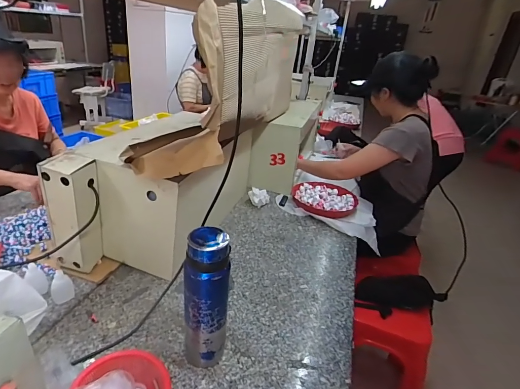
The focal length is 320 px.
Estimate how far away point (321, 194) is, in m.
1.20
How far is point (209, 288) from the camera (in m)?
0.54
